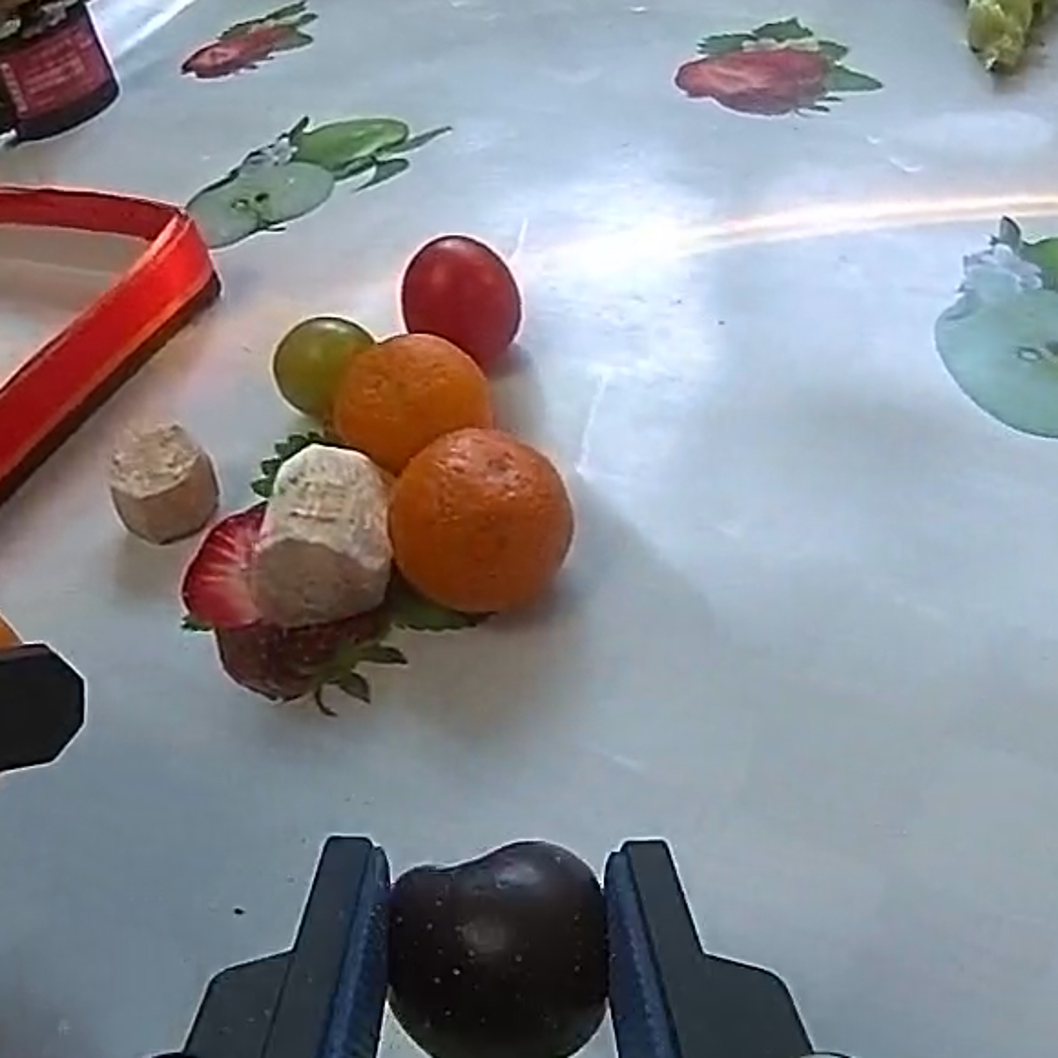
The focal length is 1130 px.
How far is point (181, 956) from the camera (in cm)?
19.0
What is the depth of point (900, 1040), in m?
0.156
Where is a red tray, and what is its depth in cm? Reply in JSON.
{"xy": [88, 360], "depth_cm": 29.4}
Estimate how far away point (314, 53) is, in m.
0.472
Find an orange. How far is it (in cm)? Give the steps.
Pixel: (482, 508)
Edges: (399, 481), (560, 562)
Size in pixels = √((560 − 399)² + (562 − 481)²) = 180 px
Actual size ≈ 3.5 cm
Distance = focal length × actual size ÷ size in pixels = 1130 × 3.5 ÷ 180 = 22.0 cm
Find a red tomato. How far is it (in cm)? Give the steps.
Pixel: (462, 294)
Edges: (407, 267), (519, 324)
Size in pixels = √((519 − 407)² + (324 − 267)²) = 126 px
Actual size ≈ 3.1 cm
Distance = focal length × actual size ÷ size in pixels = 1130 × 3.1 ÷ 126 = 27.8 cm
